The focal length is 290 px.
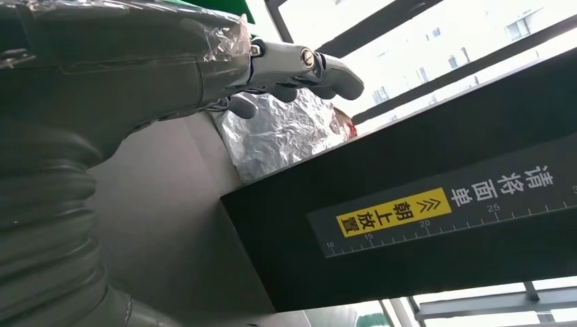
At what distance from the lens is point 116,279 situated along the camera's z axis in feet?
0.703

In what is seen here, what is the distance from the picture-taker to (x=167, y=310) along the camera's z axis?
0.781 ft
